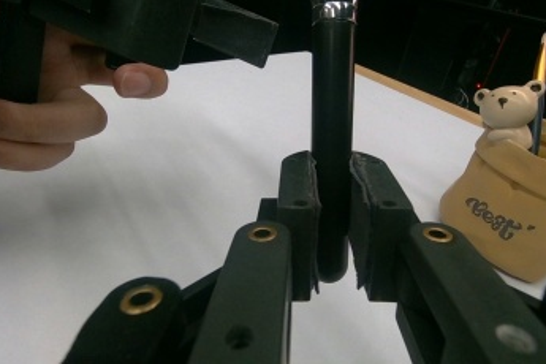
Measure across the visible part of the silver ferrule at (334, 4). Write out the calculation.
Actual size: about 1.1 cm
Edge pixels: (312, 4), (356, 4)
Size in the image = 356 - 312 = 44 px
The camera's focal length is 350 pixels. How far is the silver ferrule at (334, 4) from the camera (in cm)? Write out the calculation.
Depth = focal length * actual size / size in the image = 350 * 1.1 / 44 = 8.8 cm
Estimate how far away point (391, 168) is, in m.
0.302
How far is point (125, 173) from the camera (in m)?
0.252
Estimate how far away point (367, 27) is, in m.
1.421
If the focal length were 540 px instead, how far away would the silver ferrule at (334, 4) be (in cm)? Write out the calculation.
Depth = focal length * actual size / size in the image = 540 * 1.1 / 44 = 13.5 cm
